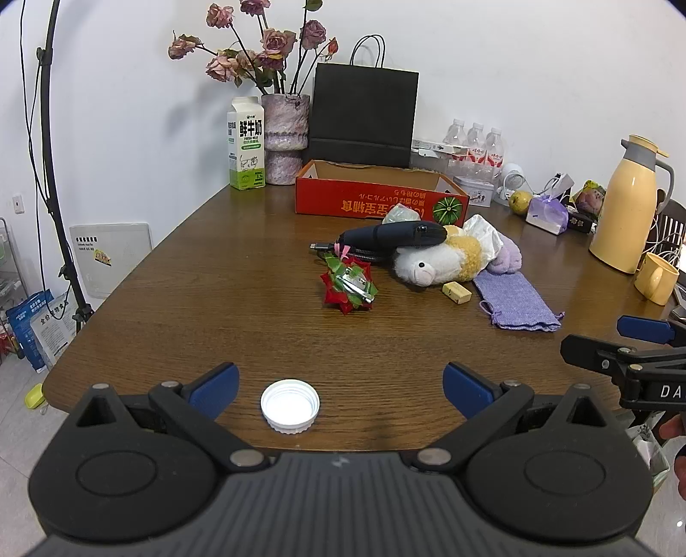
Which has more distance from the camera: the milk carton or the white bottle cap? Answer: the milk carton
How broad is the white bottle cap? Answer: 4.2 cm
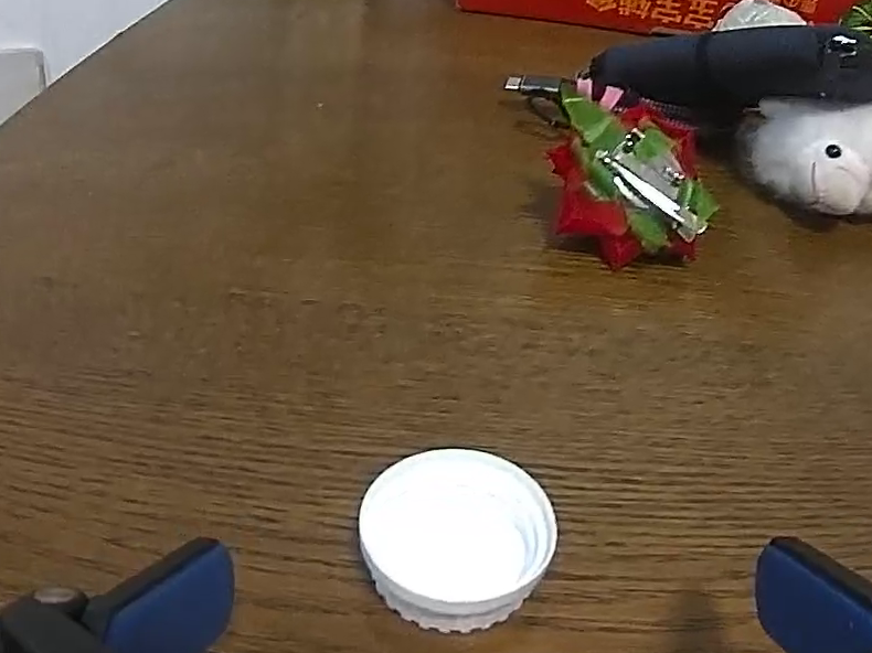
How broad is the white cap? Answer: 4.1 cm
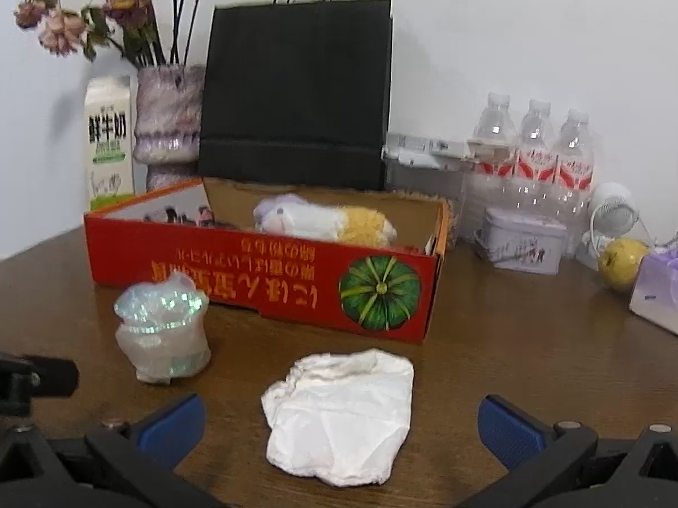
How broad is the crumpled white cloth? Answer: 7.7 cm
